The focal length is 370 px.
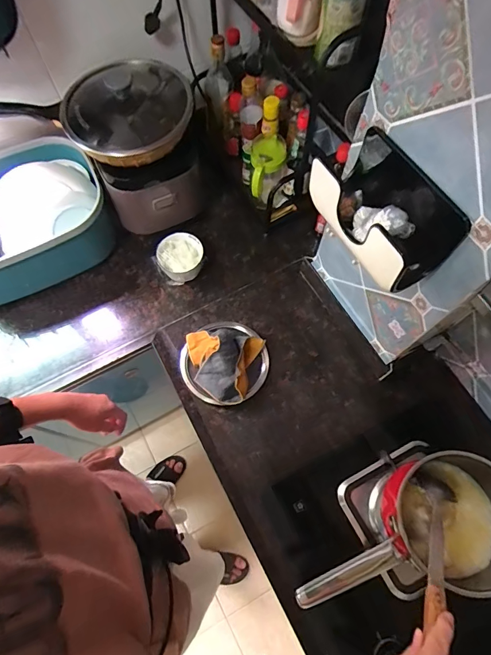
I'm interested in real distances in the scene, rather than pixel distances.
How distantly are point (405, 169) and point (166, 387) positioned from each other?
119.6 cm

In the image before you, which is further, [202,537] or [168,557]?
[202,537]

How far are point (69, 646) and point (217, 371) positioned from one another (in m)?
0.522

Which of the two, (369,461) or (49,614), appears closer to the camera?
(49,614)

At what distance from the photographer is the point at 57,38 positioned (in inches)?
31.36

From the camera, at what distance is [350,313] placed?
0.768m

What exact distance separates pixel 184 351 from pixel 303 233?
416mm

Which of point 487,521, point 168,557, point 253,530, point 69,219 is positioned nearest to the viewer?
point 168,557

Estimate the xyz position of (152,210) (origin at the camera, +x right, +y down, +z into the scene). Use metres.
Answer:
(-0.208, -0.259, 0.839)

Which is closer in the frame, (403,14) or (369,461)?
(403,14)

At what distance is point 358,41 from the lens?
63.8 cm

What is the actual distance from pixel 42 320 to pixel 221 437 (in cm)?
50.1

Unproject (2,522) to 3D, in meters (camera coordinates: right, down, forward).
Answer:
(-0.204, 0.163, 0.294)

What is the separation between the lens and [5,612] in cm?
25.7

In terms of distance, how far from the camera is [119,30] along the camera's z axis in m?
0.847

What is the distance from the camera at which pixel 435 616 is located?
417 mm

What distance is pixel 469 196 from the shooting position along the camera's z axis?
451 millimetres

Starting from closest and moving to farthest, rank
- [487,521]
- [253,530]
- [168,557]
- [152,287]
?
1. [168,557]
2. [487,521]
3. [253,530]
4. [152,287]

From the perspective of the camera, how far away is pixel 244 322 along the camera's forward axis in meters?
0.861

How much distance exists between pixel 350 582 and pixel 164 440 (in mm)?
1071

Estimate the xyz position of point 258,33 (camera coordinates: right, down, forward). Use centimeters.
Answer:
(2.8, -67.7, 90.3)

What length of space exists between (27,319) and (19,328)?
2.7cm

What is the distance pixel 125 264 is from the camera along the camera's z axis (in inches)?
36.22
